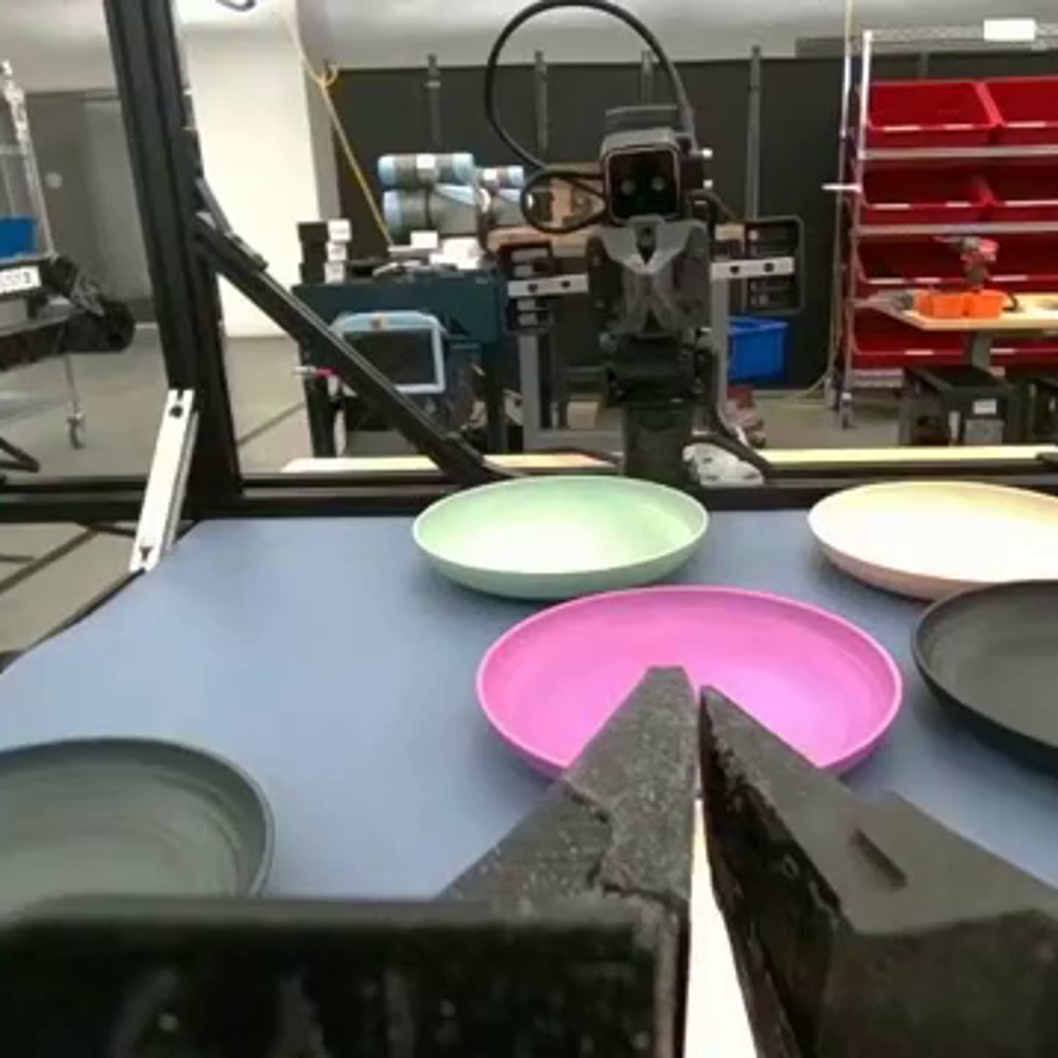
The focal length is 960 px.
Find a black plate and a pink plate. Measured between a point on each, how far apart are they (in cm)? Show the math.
Black plate: at (1032, 648), depth ≈ 47.6 cm
Pink plate: at (796, 663), depth ≈ 46.9 cm
Offset across the image ≈ 12.1 cm
Depth offset = 47.6 - 46.9 = 0.7 cm
Total distance = √(offset across the image² + depth offset²) = √(12.1² + 0.7²) = 12.1 cm
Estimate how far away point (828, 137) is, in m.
3.42
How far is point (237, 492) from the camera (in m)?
0.74
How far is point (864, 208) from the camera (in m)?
3.35
